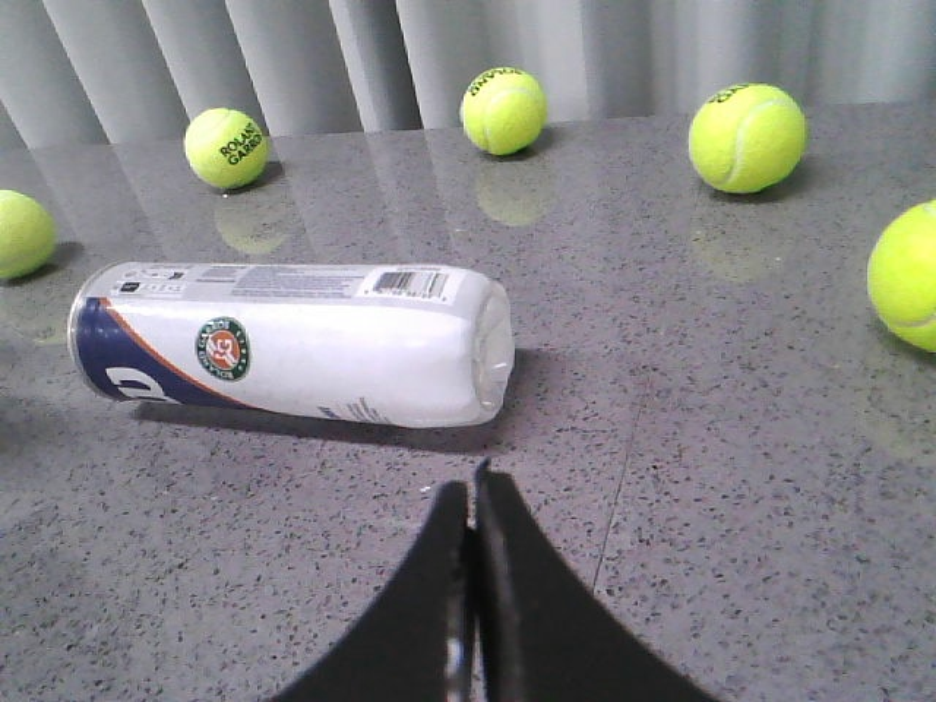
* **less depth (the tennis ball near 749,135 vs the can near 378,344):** the can
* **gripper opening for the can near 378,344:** 0.068 metres
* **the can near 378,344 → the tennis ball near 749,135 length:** 0.271 metres
